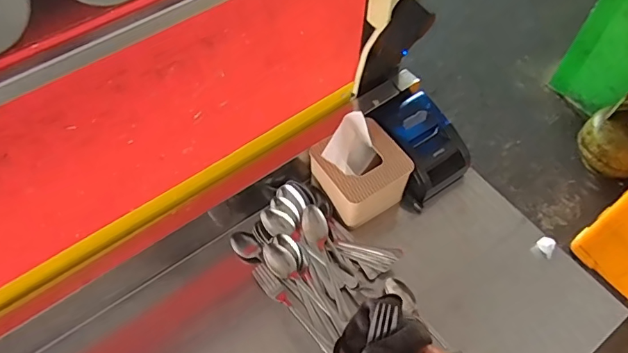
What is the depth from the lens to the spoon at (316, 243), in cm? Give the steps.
Edges: (315, 205), (340, 317)
True size across the line of sight ≈ 17.5 cm
Apparent size = √((340 - 315)² + (317 - 205)²) = 115 px
Focal length ≈ 460 px
Depth = focal length × true size / apparent size = 460 × 17.5 / 115 = 70.0 cm
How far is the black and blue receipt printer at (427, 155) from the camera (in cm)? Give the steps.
Edges: (390, 98), (444, 189)
True size across the line of sight ≈ 18.3 cm
Apparent size = √((444 - 390)² + (189 - 98)²) = 106 px
Depth = focal length × true size / apparent size = 460 × 18.3 / 106 = 79.4 cm
